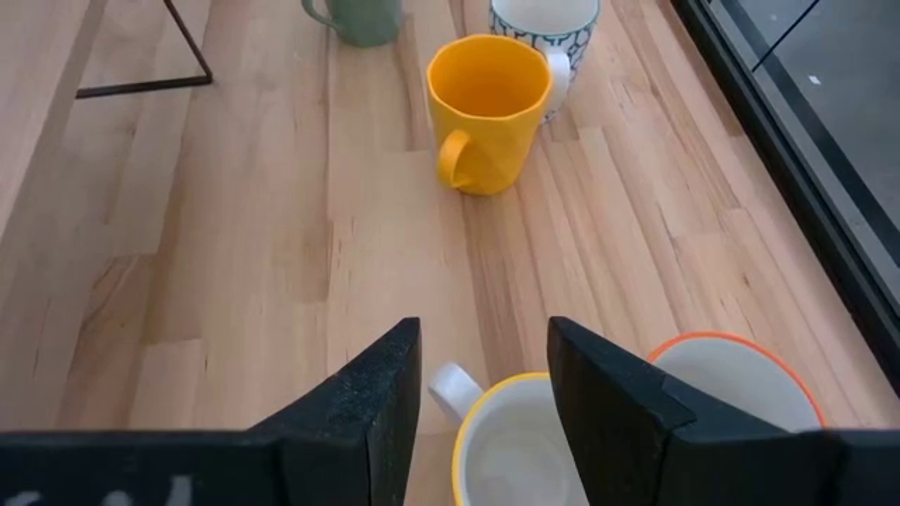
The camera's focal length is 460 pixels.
Is the yellow-rimmed white mug at pixel (513,464) sitting left or right of the fingertips? Tell me briefly. Answer: Right, no doubt.
How far must the jaws travel forward to reach the level of the orange-rimmed white mug at pixel (720,363)? Tell me briefly. Answer: Approximately 3.9 in.
To aim at the orange-rimmed white mug at pixel (720,363), must I shift up or down in what my camera sees? Answer in a sentence. Answer: Go down.
Which way to the orange-rimmed white mug at pixel (720,363) from the tool tip, left or right? Tell me briefly. Answer: Right.
What distance along the pointing axis separates the jaws from the yellow-rimmed white mug at pixel (513,464)? Answer in a sentence. Answer: I'd say 4.1 in.
